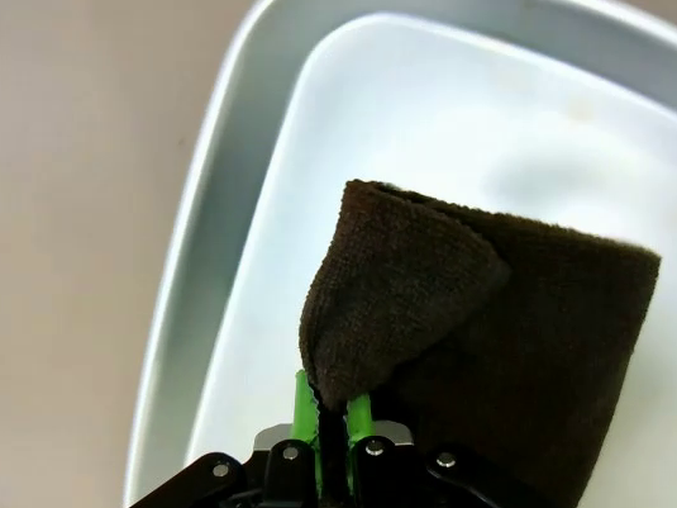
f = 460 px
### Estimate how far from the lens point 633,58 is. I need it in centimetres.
Somewhere near 11.4 cm.

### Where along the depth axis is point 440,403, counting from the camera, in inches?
5.5 in.

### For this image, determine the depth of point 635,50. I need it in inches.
I'd say 4.4 in.

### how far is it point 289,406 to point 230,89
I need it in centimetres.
Around 11.9 cm.

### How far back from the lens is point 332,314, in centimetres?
13.0 cm.

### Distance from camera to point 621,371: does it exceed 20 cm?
no

